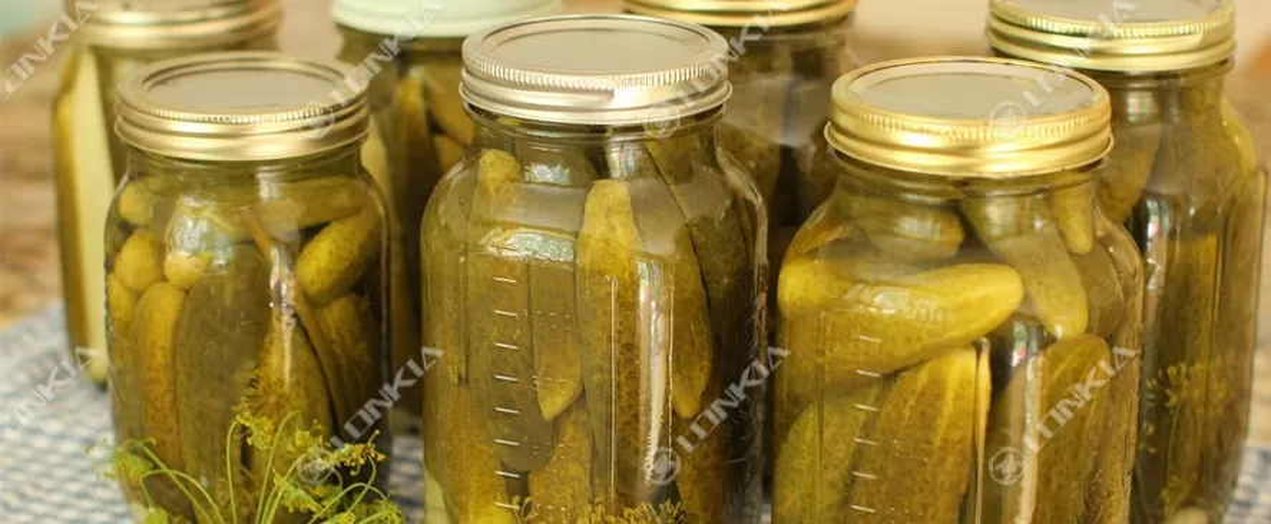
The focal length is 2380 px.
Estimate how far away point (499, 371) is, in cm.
81.7
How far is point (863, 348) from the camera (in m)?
0.774
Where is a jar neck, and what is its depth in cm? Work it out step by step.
Location: (952, 185)
Endpoints: (840, 182), (1092, 182)
Span in pixels = 1092 - 840 = 252 px
Actual span ≈ 8.1 cm
Distance from the camera = focal length * actual span / span in pixels = 2380 * 8.1 / 252 = 76.5 cm
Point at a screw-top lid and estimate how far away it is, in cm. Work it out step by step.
Location: (969, 118)
Endpoints: (831, 112), (1109, 120)
Span in pixels = sqrt((1109 - 831)^2 + (120 - 112)^2) = 278 px
Actual span ≈ 8.9 cm
Distance from the camera = focal length * actual span / span in pixels = 2380 * 8.9 / 278 = 76.2 cm
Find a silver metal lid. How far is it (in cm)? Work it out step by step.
Location: (595, 69)
Endpoints: (463, 72), (727, 69)
Span in pixels = sqrt((727 - 463)^2 + (72 - 69)^2) = 264 px
Actual span ≈ 8.8 cm
Distance from the camera = focal length * actual span / span in pixels = 2380 * 8.8 / 264 = 79.3 cm
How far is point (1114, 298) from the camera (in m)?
0.777
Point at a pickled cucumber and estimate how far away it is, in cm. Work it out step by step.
Location: (502, 321)
Endpoints: (487, 152), (516, 467)
Span in pixels = sqrt((516 - 487)^2 + (467 - 152)^2) = 316 px
Actual span ≈ 10.8 cm
Distance from the camera = focal length * actual span / span in pixels = 2380 * 10.8 / 316 = 81.3 cm
